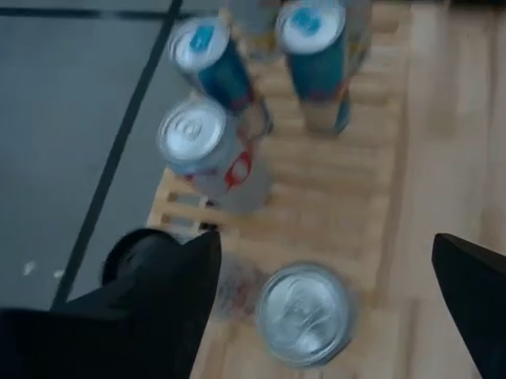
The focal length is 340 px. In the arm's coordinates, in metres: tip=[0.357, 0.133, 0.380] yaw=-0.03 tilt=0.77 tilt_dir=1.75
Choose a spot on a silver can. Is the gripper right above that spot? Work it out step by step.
Silver can: at (306, 314)
Going straight down, the gripper lands at: (367, 306)
Gap right in the image ≈ -0.031 m
Gap up in the image ≈ -0.013 m
Image right, in the arm's axes = (cos(yaw), sin(yaw)) = (cos(-0.03), sin(-0.03)) = (1.000, -0.030)
Image up, in the arm's axes = (-sin(yaw), cos(yaw)) = (0.030, 1.000)
Move = gap right * image right + gap up * image up = -0.031 * (1.000, -0.030) + (-0.013) * (0.030, 1.000) = (-0.031, -0.012) m
Goal = tip + move = (0.357, 0.133) + (-0.031, -0.012) = (0.326, 0.121) m
Length of the move = sqrt((-0.031)^2 + (-0.012)^2) = 0.033 m
Lined up (within 0.02 m)? 0.033 >= 0.02, so no
